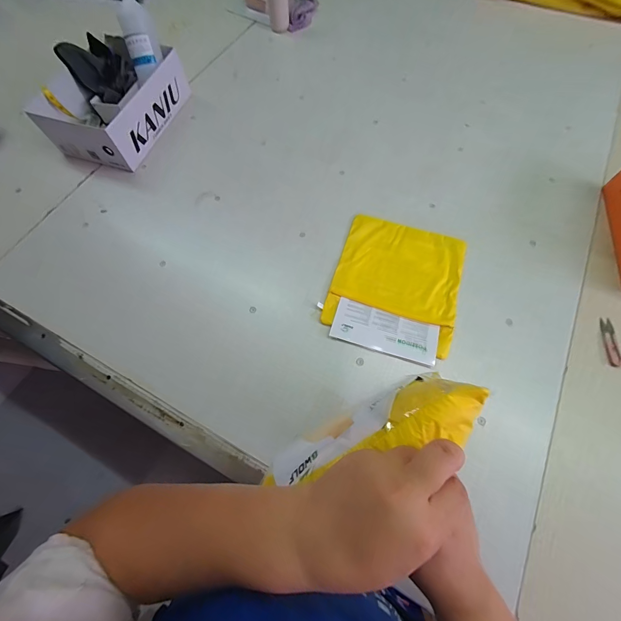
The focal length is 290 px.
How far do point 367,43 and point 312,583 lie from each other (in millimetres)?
1415

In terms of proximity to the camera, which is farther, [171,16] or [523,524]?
[171,16]

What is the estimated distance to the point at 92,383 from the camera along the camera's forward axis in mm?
586

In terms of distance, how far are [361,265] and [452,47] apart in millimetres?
1014

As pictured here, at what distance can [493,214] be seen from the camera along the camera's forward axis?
72.5 cm

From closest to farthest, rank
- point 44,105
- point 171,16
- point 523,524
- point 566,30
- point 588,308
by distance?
1. point 523,524
2. point 588,308
3. point 44,105
4. point 566,30
5. point 171,16

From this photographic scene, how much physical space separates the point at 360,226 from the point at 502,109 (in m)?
0.629

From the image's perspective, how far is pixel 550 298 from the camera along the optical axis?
2.072 feet

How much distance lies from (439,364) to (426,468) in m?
0.424

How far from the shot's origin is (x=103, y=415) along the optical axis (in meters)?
1.657

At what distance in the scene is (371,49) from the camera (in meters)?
1.027

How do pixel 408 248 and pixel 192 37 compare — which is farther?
pixel 192 37

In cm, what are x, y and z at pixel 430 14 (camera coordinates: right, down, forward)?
(43.7, -107.9, 107.4)

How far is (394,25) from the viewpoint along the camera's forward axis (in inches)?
41.61

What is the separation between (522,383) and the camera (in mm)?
551

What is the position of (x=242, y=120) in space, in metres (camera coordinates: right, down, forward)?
(-0.205, -0.572, 0.887)

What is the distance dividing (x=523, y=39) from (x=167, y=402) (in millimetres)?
1652

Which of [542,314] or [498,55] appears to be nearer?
[542,314]

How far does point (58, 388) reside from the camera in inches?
60.23

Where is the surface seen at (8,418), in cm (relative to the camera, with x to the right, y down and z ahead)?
(-146.0, 52.5, 142.6)

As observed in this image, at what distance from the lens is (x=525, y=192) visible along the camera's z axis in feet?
2.417

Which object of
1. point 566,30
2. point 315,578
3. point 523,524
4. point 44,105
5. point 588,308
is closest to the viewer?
point 315,578

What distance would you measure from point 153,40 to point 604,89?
1.354 m
